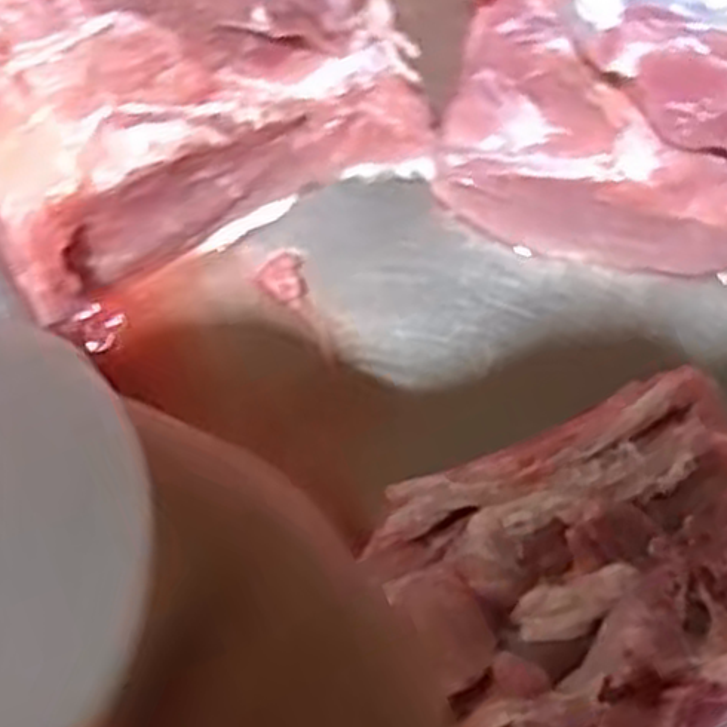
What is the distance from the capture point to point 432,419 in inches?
22.21

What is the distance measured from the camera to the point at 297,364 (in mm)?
577

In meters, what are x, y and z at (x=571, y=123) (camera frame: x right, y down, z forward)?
(0.098, -0.112, 0.529)

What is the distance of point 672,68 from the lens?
0.482 m

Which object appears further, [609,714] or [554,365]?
[554,365]

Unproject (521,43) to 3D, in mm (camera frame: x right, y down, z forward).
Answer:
(79, -159, 565)

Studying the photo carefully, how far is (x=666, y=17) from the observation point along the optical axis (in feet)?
1.578

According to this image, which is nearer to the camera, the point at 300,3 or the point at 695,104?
the point at 695,104

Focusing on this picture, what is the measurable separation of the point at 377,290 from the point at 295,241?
0.049 meters

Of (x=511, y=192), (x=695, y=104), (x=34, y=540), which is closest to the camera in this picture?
(x=34, y=540)

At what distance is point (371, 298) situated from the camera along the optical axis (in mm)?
579

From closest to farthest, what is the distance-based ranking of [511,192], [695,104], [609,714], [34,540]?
[34,540] < [609,714] < [695,104] < [511,192]

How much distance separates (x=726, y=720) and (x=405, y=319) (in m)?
0.249

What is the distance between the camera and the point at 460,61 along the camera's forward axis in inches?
23.31

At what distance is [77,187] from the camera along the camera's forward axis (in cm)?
52.0

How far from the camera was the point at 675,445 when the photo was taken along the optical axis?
0.479 metres

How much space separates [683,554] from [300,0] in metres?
0.314

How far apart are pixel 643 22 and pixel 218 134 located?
0.198 m

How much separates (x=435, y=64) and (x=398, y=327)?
0.148 metres

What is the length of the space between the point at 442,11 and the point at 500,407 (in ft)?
0.706

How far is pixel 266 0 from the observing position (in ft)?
1.766

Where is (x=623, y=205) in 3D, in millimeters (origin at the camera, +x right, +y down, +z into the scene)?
(122, -74, 523)

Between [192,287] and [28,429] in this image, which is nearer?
[28,429]
